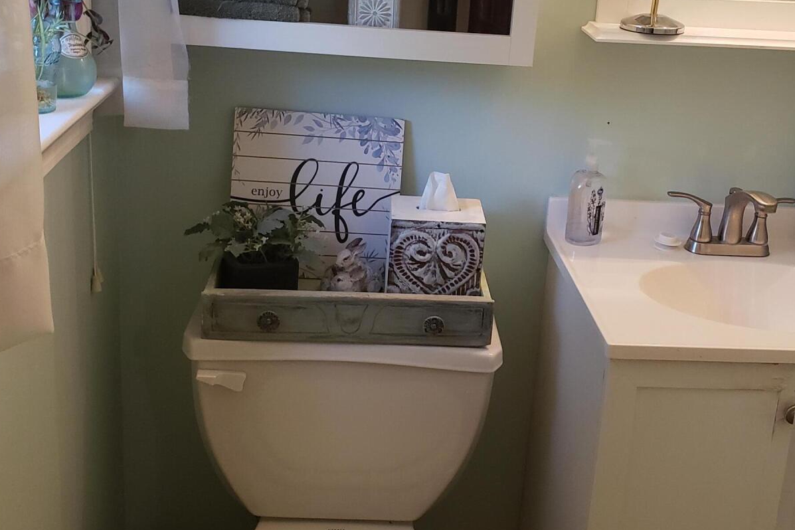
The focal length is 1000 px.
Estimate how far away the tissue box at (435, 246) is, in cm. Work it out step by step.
Edges: (388, 246), (484, 246)
Real size ≈ 15.9 cm
Size in the image = 484 - 388 = 96 px
Depth = focal length * real size / size in the image = 1000 * 15.9 / 96 = 165.6 cm
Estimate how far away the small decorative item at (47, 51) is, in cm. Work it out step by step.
Edges: (41, 7), (50, 113)
Real size ≈ 13.8 cm
Size in the image = sqrt((50 - 41)^2 + (113 - 7)^2) = 106 px
Depth = focal length * real size / size in the image = 1000 * 13.8 / 106 = 130.2 cm
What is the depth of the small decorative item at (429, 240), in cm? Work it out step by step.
Edges: (418, 197), (418, 294)
Real size ≈ 16.0 cm
Size in the image = 294 - 197 = 97 px
Depth = focal length * real size / size in the image = 1000 * 16.0 / 97 = 164.9 cm
